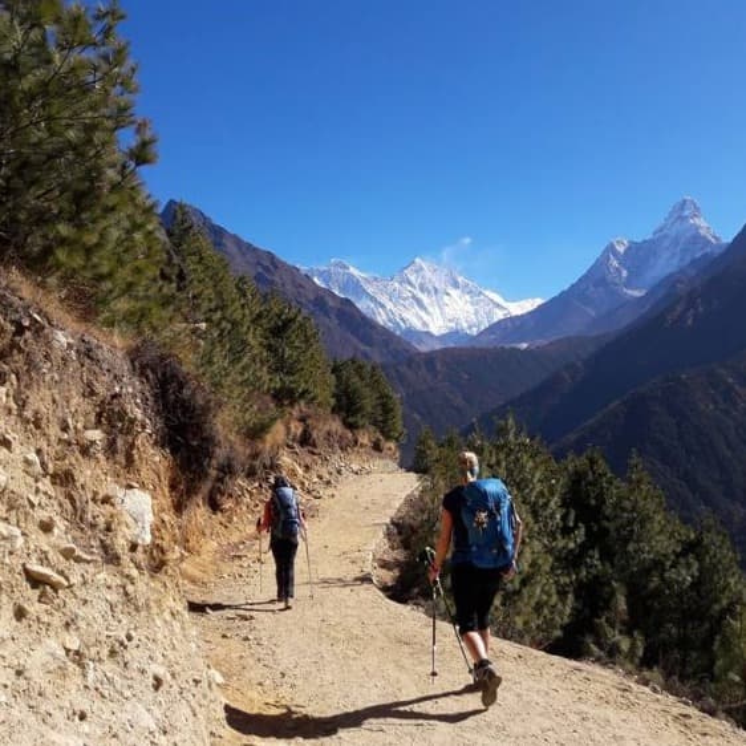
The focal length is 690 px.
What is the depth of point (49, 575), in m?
5.137
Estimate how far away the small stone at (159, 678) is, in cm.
539.5
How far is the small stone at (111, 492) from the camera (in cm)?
753.1
